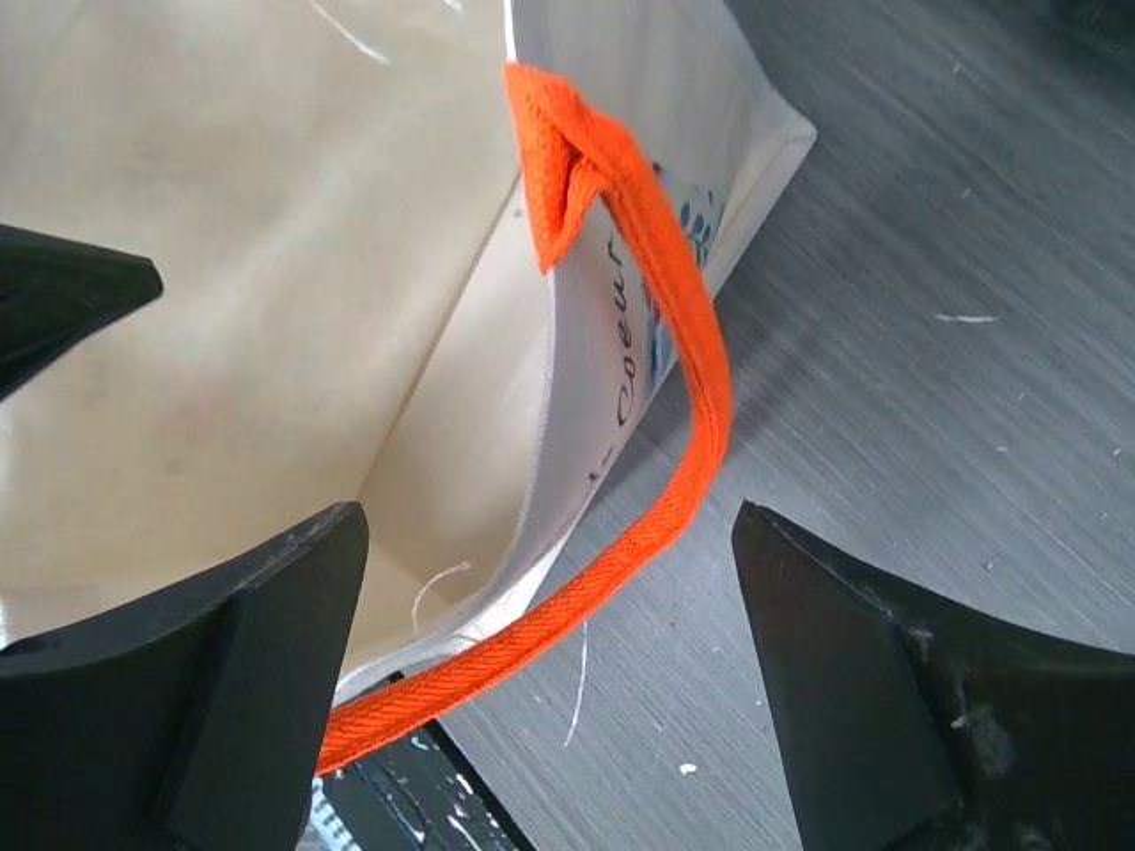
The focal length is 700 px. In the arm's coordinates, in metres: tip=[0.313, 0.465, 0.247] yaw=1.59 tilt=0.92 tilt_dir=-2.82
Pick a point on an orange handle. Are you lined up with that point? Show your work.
Orange handle: pixel (580, 155)
Going straight down, the gripper lands at: (715, 462)
Error right in the image ~ 0.016 m (measured in the arm's xy plane; from this camera angle, the point appears left of the landing spot)
Error up in the image ~ 0.067 m
Image right, in the arm's axes = (cos(yaw), sin(yaw)) = (cos(1.59), sin(1.59)) = (-0.019, 1.000)
Image up, in the arm's axes = (-sin(yaw), cos(yaw)) = (-1.000, -0.019)
Move = error right * image right + error up * image up = 0.016 * (-0.019, 1.000) + 0.067 * (-1.000, -0.019) = (-0.067, 0.015) m
Goal = tip + move = (0.313, 0.465) + (-0.067, 0.015) = (0.246, 0.480) m
Length of the move = sqrt((-0.067)**2 + 0.015**2) = 0.069 m
Lined up (within 0.02 m)? 0.069 >= 0.02, so no
